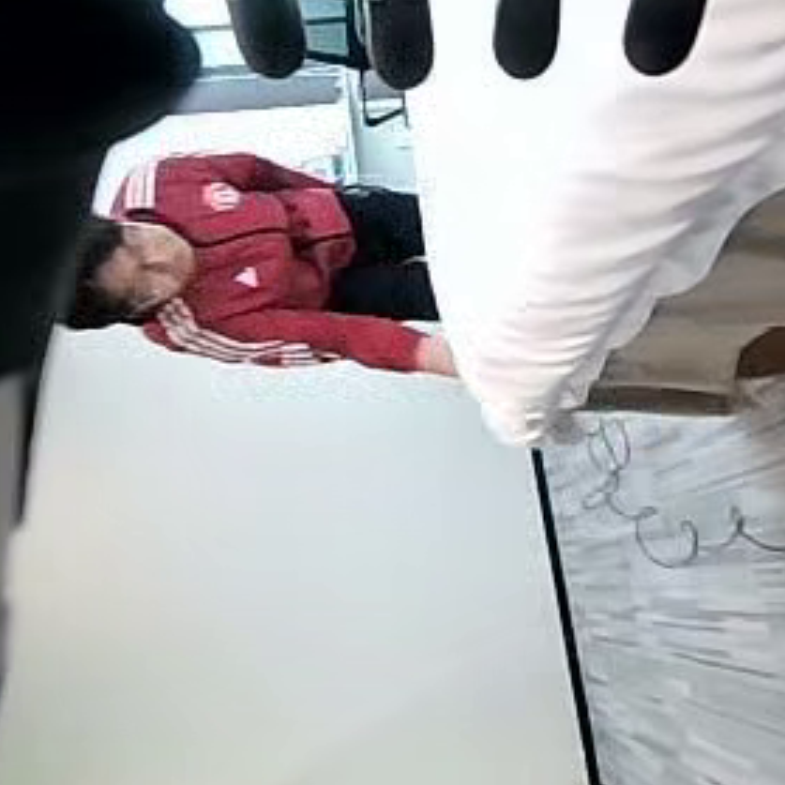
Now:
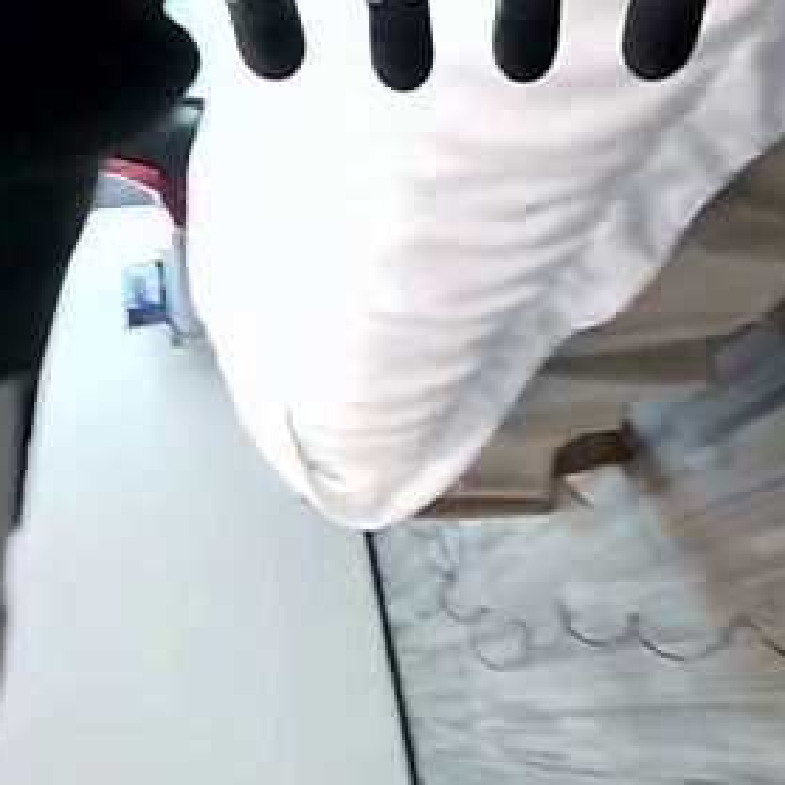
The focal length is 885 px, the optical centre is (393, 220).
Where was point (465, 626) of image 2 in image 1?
[630, 522]
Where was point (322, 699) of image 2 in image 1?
[484, 579]
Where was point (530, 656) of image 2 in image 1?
[698, 557]
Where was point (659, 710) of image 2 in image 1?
out of view
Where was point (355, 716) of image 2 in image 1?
[516, 598]
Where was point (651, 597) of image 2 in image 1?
out of view
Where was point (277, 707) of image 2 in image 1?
[441, 582]
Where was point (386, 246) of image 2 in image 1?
[592, 102]
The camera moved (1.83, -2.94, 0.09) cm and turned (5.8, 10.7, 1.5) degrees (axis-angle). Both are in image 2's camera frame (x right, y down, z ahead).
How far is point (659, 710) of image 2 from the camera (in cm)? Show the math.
Match in image 1: out of view, so can't triangulate
Depth ≈ 128.5 cm
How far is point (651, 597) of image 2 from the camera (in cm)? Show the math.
Match in image 1: out of view, so can't triangulate
Depth ≈ 126.8 cm
